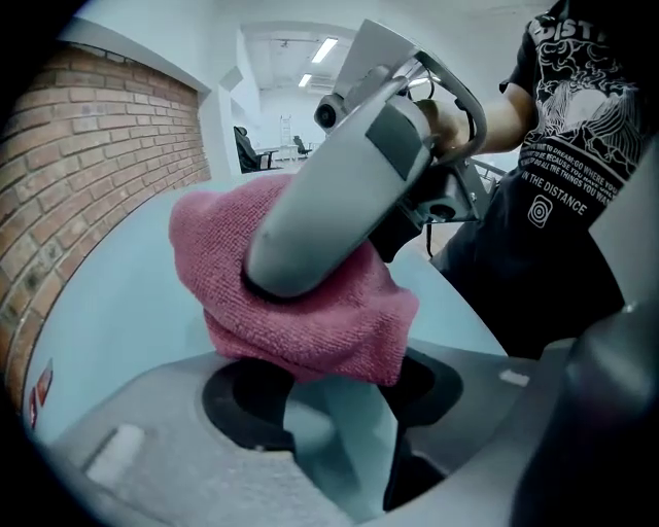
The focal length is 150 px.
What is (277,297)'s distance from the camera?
0.060 m

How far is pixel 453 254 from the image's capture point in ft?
0.778

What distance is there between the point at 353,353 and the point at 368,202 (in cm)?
6.5

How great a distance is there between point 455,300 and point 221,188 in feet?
2.002

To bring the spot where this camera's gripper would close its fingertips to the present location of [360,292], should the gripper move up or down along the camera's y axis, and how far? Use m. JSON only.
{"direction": "up", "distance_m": 0.038}

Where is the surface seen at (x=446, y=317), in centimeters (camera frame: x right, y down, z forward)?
(10.6, 5.5, 12.2)

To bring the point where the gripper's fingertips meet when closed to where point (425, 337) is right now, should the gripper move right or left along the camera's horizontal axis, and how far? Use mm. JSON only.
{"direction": "right", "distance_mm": 68}

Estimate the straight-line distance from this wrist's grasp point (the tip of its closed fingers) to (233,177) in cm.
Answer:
69.8

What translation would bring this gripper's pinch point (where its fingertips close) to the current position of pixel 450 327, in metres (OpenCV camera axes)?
(0.097, 0.008, 0.003)

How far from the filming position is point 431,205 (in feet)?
0.351

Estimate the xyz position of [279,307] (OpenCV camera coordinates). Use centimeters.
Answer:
(-2.2, 2.0, 6.0)

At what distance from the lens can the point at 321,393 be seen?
0.270 ft

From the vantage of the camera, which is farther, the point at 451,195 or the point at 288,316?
the point at 451,195

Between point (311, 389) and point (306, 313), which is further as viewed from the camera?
point (311, 389)

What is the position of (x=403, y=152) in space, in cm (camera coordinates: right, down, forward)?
(2.8, -4.3, 5.2)

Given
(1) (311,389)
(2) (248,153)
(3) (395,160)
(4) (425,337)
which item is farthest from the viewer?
(2) (248,153)

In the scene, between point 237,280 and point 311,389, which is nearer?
point 237,280

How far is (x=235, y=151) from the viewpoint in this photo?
1282 mm

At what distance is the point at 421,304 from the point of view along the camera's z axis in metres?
0.133

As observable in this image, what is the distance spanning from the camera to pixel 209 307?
5.2 cm

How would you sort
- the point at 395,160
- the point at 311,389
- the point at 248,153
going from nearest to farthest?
1. the point at 395,160
2. the point at 311,389
3. the point at 248,153

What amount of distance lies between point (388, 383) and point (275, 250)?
0.220ft

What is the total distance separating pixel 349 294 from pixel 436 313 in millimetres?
111

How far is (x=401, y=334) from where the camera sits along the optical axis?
6.7 centimetres

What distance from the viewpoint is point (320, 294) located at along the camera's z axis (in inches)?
2.62

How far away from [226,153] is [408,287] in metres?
1.689

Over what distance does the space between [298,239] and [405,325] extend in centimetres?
6.4
